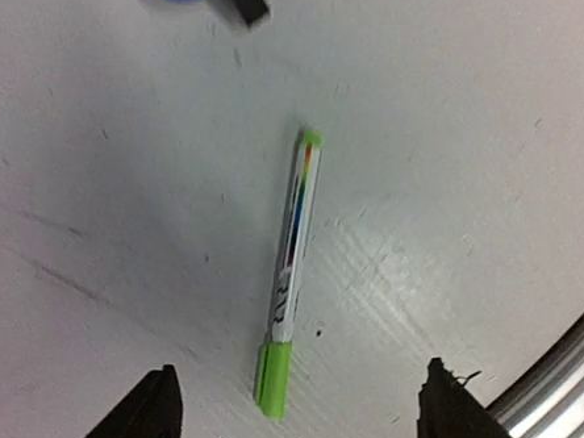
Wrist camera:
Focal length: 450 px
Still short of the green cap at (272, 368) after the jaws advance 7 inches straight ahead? No
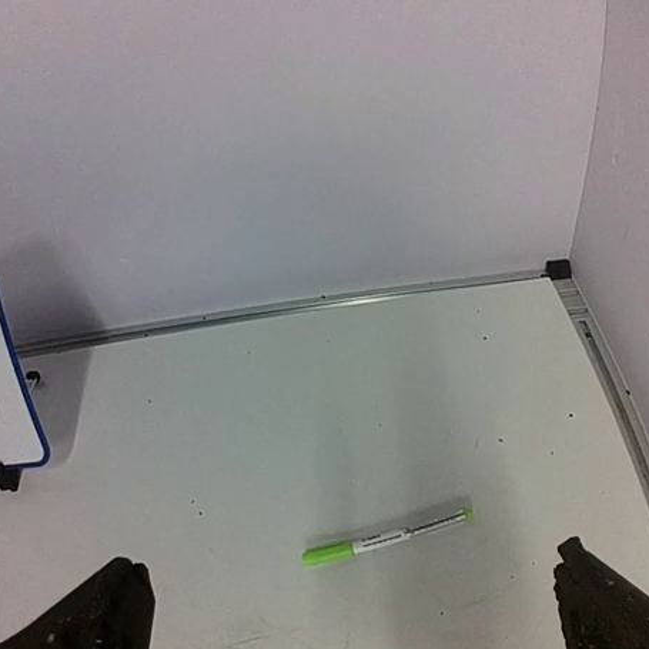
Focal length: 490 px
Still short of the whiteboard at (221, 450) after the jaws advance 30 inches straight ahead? No
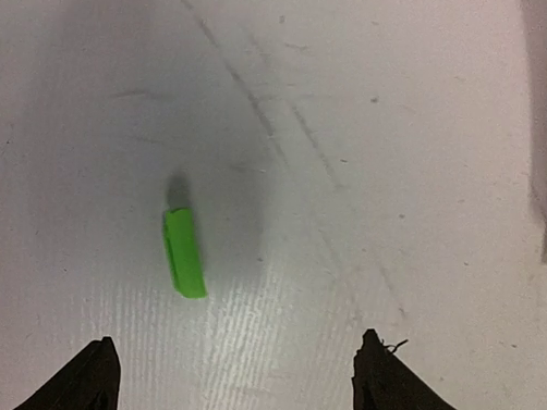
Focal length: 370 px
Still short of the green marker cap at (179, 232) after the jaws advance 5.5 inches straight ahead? No
